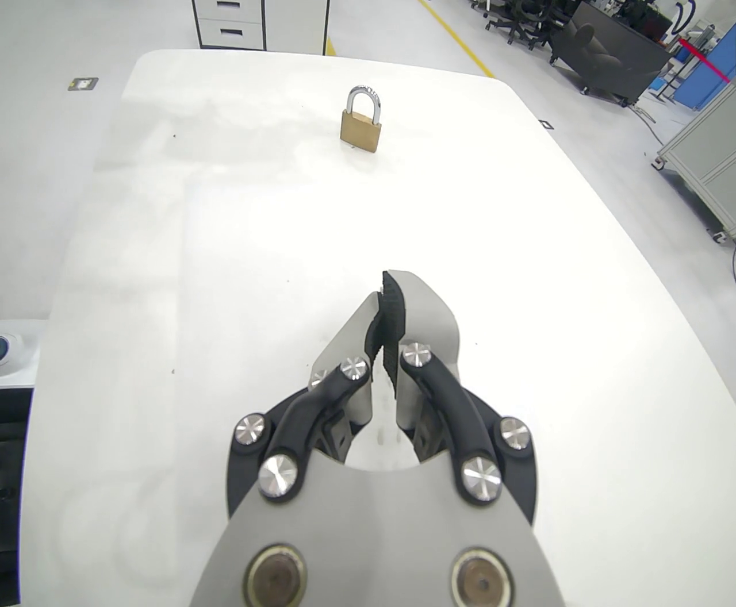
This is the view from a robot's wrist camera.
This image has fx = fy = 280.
Which is nearest the camera out of the brass padlock located at x=361, y=126 and the spot at x=506, y=29?
(a) the spot at x=506, y=29
(b) the brass padlock located at x=361, y=126
(b)
Say whether the spot at x=265, y=194 sits closer to the lens than the spot at x=196, y=343 does.
(a) Yes
(b) No
(b)
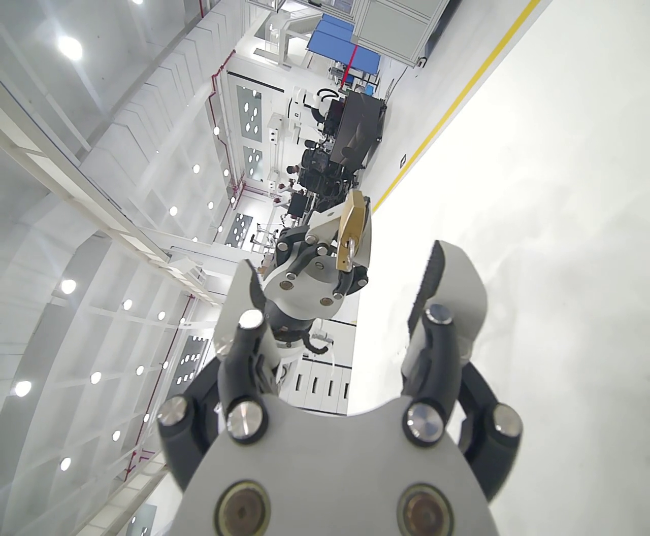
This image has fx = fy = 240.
Which is nearest the camera out of the spot at x=265, y=57 and the spot at x=581, y=394?
(a) the spot at x=265, y=57
(b) the spot at x=581, y=394
(b)
Say whether the spot at x=415, y=283 sits closer to the lens than the spot at x=226, y=449 does.
(a) Yes
(b) No
(b)
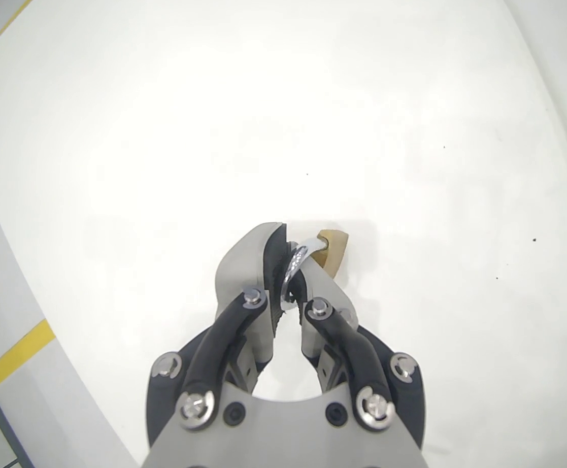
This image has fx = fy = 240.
Which is nearest the camera out of the spot at x=28, y=195 and the spot at x=259, y=167?
(a) the spot at x=28, y=195
(b) the spot at x=259, y=167
(b)
Say whether the spot at x=156, y=123 sits closer to the lens than the spot at x=401, y=119 does.
(a) No
(b) Yes
(a)
